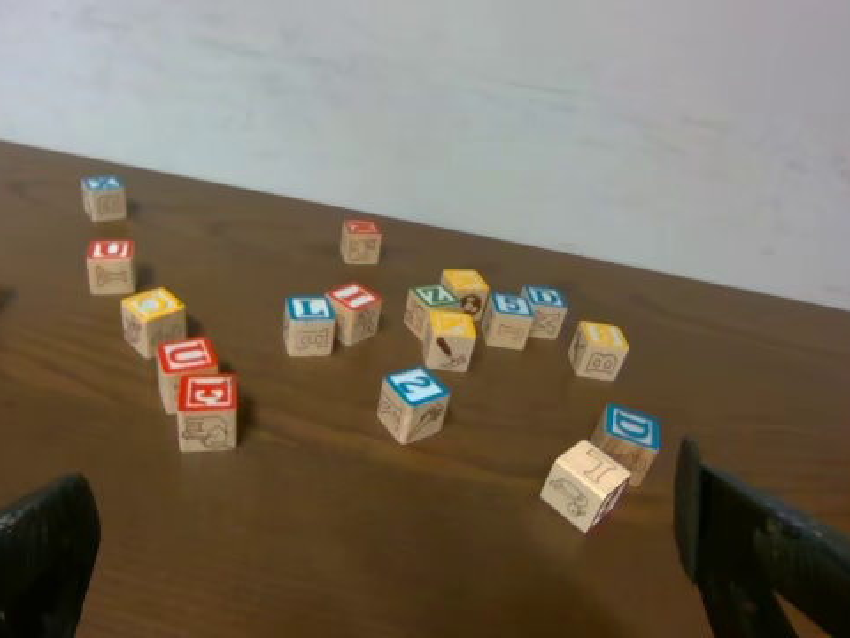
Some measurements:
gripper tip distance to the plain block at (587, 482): 23.3 centimetres
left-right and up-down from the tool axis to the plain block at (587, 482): 10.5 centimetres to the right and 13.0 centimetres down
